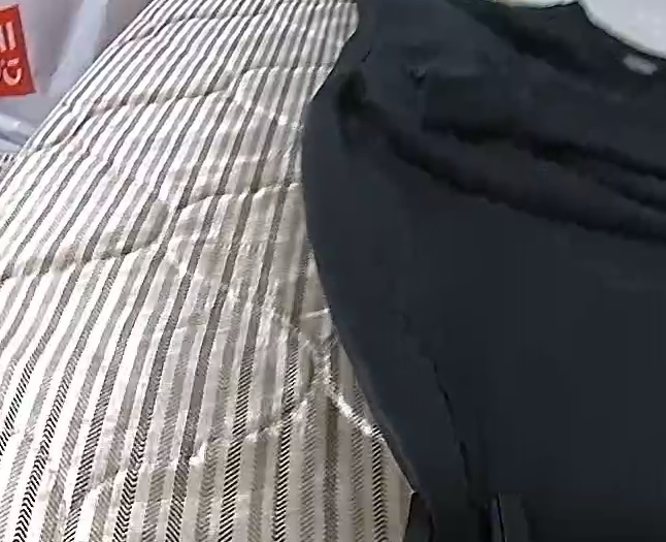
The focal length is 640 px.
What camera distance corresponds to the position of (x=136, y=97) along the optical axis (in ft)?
1.190

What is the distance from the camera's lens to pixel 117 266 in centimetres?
25.4

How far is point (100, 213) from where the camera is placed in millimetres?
277

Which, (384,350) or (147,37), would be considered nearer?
(384,350)

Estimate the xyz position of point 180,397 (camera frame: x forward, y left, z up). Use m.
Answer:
(0.210, 0.053, -0.041)

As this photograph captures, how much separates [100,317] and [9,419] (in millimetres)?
54

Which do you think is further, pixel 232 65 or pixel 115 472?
pixel 232 65

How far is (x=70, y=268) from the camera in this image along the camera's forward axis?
248 millimetres

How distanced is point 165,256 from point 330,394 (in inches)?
3.80

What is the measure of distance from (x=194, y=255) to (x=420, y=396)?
148 mm

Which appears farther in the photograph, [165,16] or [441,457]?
[165,16]

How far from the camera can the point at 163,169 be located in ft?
1.019

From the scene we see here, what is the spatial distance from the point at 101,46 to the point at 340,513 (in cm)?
49.8

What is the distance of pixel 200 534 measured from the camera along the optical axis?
0.571ft

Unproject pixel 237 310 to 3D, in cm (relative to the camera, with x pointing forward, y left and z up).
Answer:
(24.4, 3.7, -1.5)

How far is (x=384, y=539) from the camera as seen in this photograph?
17.8 centimetres

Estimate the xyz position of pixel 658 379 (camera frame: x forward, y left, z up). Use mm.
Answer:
(214, -122, -40)

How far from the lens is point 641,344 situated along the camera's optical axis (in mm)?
226

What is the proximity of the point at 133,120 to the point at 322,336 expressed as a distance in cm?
18.8

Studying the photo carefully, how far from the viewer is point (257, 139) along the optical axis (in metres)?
0.341

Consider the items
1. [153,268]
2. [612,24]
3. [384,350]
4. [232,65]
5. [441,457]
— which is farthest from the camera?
[612,24]

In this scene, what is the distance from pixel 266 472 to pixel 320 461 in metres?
0.018

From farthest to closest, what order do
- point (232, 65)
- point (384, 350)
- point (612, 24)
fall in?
point (612, 24)
point (232, 65)
point (384, 350)
